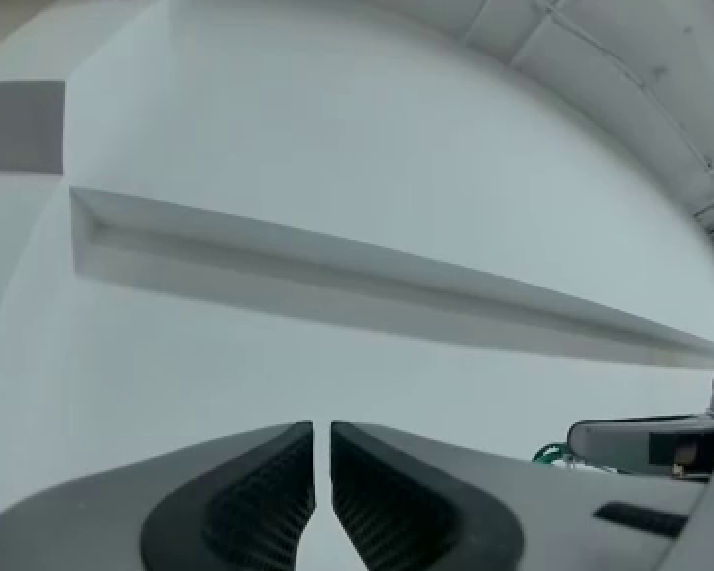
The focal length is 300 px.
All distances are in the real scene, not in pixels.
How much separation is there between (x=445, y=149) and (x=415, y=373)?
704mm

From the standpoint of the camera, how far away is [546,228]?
96.4 centimetres

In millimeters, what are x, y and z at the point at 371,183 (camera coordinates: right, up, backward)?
(41, 261, -746)

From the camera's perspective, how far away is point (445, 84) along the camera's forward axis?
115.4cm

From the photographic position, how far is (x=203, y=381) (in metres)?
0.582

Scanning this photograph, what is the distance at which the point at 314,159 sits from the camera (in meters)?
0.714

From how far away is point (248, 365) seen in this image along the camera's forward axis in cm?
63.0

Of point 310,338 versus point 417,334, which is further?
point 417,334

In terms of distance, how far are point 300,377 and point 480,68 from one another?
1.814 meters

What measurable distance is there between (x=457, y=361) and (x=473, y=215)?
1.377ft

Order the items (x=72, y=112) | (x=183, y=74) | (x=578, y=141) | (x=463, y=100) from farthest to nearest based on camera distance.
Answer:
(x=578, y=141) > (x=463, y=100) > (x=183, y=74) > (x=72, y=112)

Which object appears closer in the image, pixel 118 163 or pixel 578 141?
pixel 118 163

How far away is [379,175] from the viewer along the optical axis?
76.8cm

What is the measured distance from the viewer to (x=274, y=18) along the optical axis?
0.976 meters

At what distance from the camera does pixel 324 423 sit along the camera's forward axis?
643 mm

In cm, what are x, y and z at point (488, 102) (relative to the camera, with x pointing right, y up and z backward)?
(63.5, 84.9, -123.5)

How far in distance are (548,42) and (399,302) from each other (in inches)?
79.89

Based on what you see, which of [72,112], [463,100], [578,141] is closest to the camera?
[72,112]

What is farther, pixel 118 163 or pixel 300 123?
pixel 300 123

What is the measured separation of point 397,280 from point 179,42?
3.575ft

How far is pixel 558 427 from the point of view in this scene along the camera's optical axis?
2.876 feet

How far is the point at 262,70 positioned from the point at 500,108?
109.5 centimetres

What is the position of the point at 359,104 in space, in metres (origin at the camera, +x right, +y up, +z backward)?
(0.020, 0.584, -0.878)
